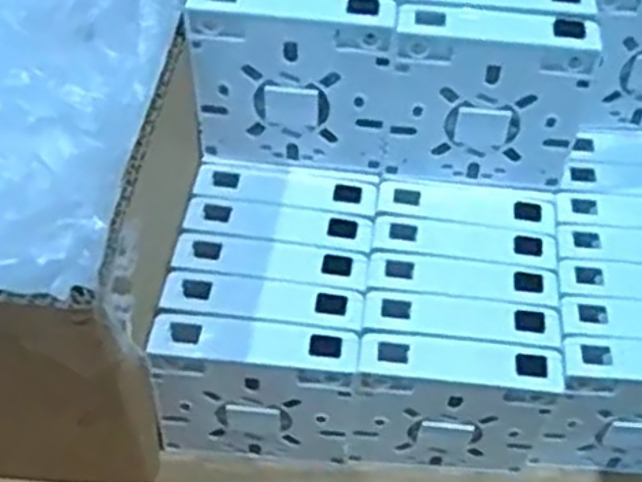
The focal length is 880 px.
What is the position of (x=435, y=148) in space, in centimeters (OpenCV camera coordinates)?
(5.4, -4.3, 40.6)

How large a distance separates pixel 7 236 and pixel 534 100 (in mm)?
222

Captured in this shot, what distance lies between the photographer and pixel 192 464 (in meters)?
0.42

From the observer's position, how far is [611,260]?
39.8 centimetres

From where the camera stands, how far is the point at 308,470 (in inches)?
16.45

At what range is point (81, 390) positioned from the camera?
33.9cm

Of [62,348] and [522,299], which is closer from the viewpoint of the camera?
[62,348]

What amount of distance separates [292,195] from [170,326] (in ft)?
0.29

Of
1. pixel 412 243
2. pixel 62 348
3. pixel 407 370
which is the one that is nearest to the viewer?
pixel 62 348

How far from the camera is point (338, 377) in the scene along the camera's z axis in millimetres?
361

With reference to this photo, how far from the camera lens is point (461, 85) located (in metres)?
0.38

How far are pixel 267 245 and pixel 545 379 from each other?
0.14m

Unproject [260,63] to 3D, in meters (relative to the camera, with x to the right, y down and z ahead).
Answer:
(-0.025, -0.076, 0.379)

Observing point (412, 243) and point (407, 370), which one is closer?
point (407, 370)

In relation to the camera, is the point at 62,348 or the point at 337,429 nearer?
the point at 62,348

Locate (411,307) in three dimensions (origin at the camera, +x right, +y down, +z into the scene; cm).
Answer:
(4.0, 2.9, 37.8)

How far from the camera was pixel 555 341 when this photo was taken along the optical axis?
367 millimetres

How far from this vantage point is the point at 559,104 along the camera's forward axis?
379 mm

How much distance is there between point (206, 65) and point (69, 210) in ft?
0.29

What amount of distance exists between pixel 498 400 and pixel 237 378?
0.11 metres

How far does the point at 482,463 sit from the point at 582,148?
6.58 inches

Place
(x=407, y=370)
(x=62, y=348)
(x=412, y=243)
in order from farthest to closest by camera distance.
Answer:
1. (x=412, y=243)
2. (x=407, y=370)
3. (x=62, y=348)

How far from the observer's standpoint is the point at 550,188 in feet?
1.38
